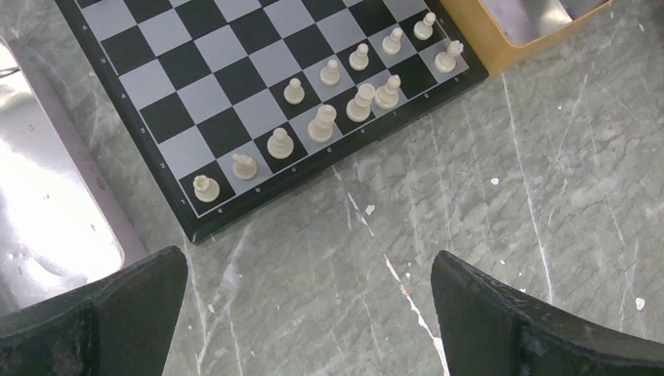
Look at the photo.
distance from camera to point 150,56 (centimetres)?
approx. 33.1 centimetres
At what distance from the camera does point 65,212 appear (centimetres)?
approx. 31.1 centimetres
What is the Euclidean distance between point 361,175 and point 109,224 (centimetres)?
approx. 19.0 centimetres
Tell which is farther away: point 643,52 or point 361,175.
point 643,52
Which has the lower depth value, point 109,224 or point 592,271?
point 109,224
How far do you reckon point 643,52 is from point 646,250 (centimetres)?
approx. 19.2 centimetres
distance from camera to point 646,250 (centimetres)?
approx. 36.7 centimetres
